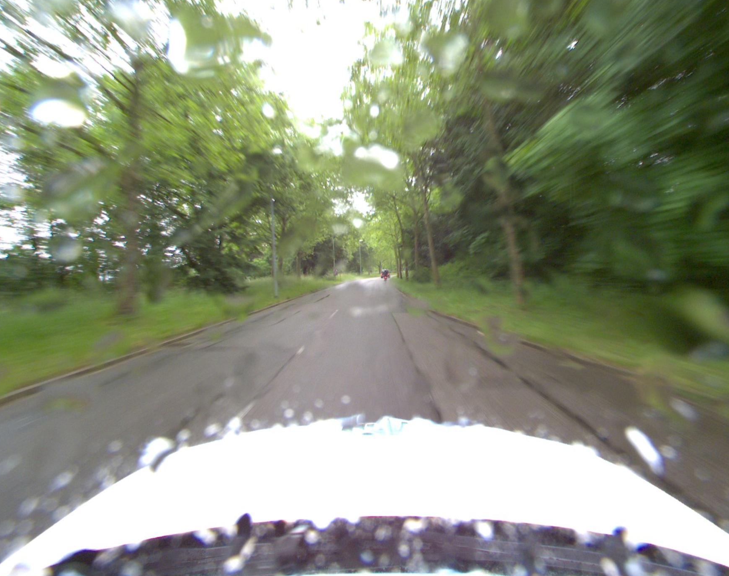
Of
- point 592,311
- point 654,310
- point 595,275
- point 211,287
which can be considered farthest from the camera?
point 211,287

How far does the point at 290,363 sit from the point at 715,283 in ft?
28.9

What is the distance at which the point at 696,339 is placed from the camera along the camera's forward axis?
602cm

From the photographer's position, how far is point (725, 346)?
18.3 feet

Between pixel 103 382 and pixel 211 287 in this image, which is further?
pixel 211 287

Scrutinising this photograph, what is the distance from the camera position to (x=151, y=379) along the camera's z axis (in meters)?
6.59

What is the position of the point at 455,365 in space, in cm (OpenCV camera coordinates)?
(149, 124, 665)

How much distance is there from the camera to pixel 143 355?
896cm

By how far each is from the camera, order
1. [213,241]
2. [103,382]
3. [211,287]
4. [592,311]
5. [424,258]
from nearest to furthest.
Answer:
[103,382] < [592,311] < [213,241] < [211,287] < [424,258]

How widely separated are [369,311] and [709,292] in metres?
10.5

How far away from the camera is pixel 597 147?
576 cm

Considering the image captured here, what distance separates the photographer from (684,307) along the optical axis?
24.1 ft

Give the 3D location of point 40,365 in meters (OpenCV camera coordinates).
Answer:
(-5.47, 1.28, 7.01)

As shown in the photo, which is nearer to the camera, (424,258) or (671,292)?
(671,292)

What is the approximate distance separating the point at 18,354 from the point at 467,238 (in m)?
16.2

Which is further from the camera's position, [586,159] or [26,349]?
[26,349]

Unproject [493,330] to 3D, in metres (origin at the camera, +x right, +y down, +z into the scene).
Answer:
(3.01, 0.97, 9.45)

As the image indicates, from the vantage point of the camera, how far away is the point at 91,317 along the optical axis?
11.7 meters

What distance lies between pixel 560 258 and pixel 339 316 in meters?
7.95

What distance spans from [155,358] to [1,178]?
1717 cm

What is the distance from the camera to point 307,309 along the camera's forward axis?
18462mm

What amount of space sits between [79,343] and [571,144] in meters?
10.0

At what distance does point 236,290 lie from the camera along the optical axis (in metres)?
24.0
